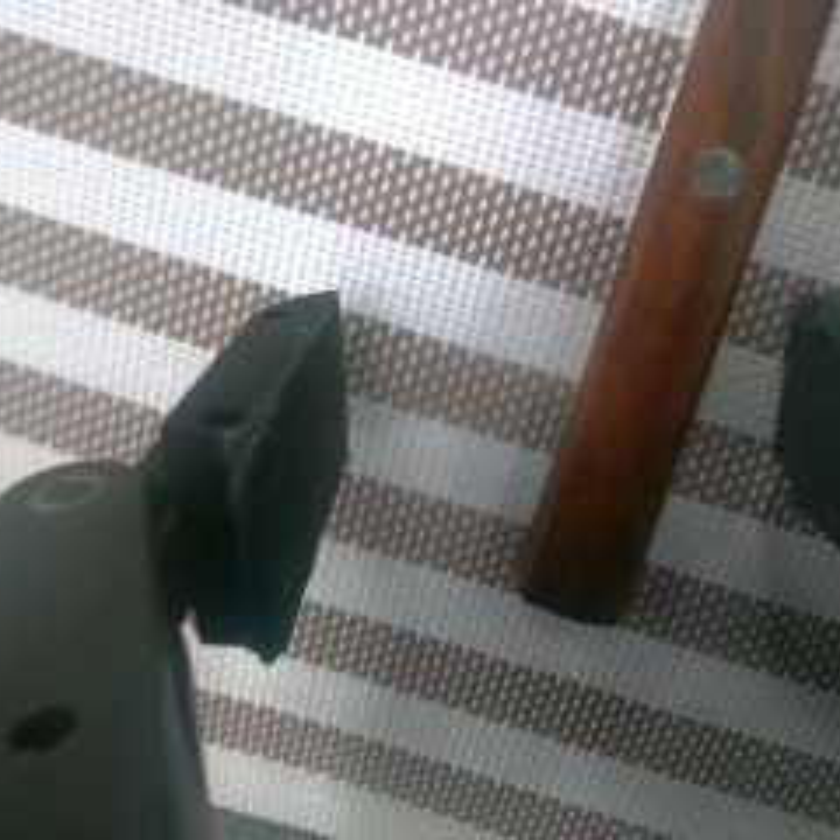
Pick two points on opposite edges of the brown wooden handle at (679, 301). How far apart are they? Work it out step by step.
Actual size ≈ 1.4 cm
Opposite edges: (613, 280), (726, 317)
Apparent size = √((726 − 613)² + (317 − 280)²) = 119 px
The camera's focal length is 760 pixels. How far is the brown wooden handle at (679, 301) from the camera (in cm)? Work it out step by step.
Distance from the camera = focal length × actual size / apparent size = 760 × 1.4 / 119 = 8.9 cm
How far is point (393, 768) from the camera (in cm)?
12.3
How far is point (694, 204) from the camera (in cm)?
8.7
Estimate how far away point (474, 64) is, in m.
0.094
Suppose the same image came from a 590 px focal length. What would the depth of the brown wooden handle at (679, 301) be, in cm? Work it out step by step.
Distance from the camera = focal length × actual size / apparent size = 590 × 1.4 / 119 = 6.9 cm
